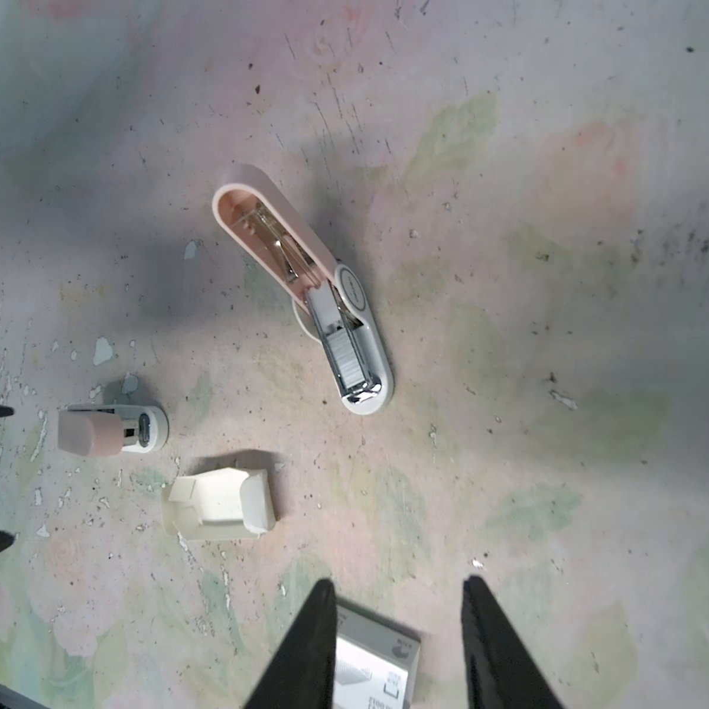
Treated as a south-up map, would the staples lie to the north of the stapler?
yes
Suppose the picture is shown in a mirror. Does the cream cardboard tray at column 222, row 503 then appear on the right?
yes
